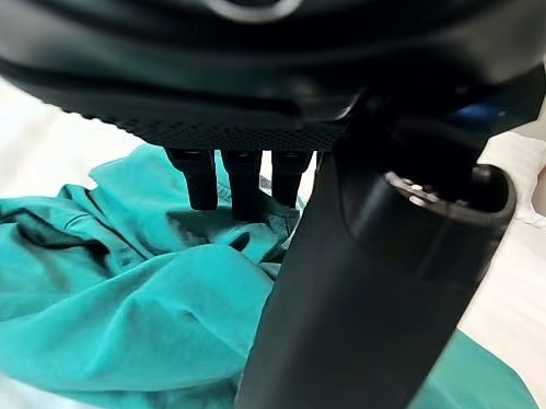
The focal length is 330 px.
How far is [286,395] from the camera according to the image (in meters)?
0.078

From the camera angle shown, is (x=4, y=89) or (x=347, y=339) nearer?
(x=347, y=339)

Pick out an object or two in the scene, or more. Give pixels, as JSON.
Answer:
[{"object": "teal cloth", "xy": [77, 301]}]

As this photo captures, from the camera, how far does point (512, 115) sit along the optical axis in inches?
2.44

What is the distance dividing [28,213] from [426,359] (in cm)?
20.6

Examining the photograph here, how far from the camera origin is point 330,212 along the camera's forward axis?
0.064 metres

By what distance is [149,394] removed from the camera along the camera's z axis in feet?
0.467

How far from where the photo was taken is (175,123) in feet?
0.250

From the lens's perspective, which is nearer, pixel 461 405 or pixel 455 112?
pixel 455 112

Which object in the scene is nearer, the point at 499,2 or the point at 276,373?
the point at 499,2

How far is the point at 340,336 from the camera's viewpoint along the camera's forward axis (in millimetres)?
65

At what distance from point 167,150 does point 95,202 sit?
0.105m

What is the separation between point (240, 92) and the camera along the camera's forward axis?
6.1 centimetres

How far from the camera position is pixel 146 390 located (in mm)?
129

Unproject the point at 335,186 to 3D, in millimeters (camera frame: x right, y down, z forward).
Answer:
(12, -3, 63)

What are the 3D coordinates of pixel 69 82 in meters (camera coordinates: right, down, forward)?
(-0.039, -0.023, 0.065)

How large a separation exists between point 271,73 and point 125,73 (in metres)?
0.027

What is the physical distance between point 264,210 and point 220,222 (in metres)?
0.024
